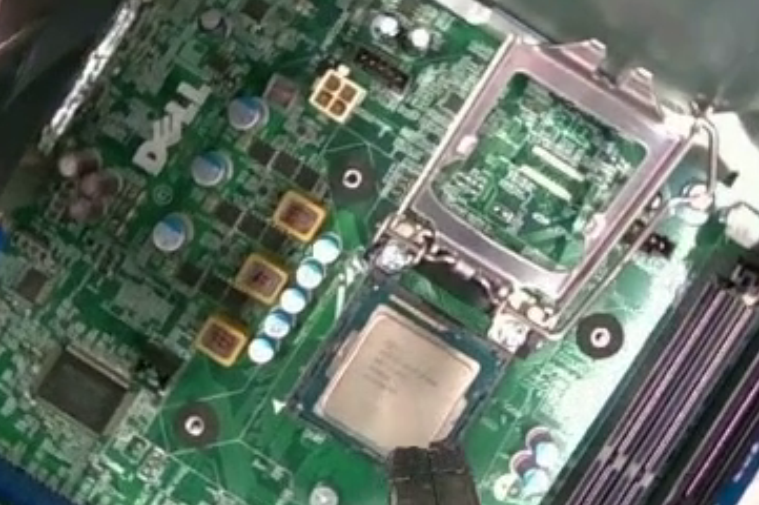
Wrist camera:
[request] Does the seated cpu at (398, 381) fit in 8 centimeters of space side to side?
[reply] Yes.
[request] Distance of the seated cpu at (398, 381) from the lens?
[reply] 20.7 centimeters.
